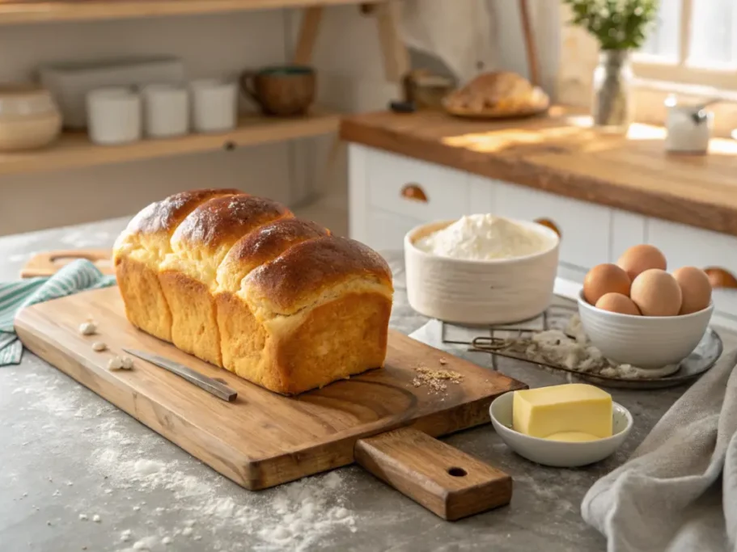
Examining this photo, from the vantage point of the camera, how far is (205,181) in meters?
3.70

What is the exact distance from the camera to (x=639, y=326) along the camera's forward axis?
3.66 ft

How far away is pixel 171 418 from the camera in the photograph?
105cm

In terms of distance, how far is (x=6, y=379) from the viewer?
124 cm

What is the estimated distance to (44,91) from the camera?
2.81m

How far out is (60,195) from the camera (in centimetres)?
340

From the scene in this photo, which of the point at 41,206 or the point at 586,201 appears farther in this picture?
the point at 41,206

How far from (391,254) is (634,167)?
80 cm

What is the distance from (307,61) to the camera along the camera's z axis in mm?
3723

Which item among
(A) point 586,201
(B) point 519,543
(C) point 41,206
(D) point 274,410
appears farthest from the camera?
(C) point 41,206

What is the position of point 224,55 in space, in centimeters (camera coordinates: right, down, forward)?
(-50, -77, 363)

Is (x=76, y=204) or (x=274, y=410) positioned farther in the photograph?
(x=76, y=204)

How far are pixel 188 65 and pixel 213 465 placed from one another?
2.76 metres

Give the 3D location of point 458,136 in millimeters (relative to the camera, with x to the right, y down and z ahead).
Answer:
(228, -355, 2637)

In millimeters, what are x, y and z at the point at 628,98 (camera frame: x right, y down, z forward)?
(664, -454, 2652)

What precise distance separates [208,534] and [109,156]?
2.18 metres

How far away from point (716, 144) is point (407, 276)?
1.44 m

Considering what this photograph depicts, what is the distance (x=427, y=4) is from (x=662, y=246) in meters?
1.46

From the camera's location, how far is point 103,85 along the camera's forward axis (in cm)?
312

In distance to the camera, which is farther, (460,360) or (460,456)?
(460,360)

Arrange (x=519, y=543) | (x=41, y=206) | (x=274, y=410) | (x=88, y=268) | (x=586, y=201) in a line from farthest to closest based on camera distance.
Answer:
(x=41, y=206) → (x=586, y=201) → (x=88, y=268) → (x=274, y=410) → (x=519, y=543)

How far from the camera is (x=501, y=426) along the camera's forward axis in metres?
0.99

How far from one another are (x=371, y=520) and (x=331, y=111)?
269 cm
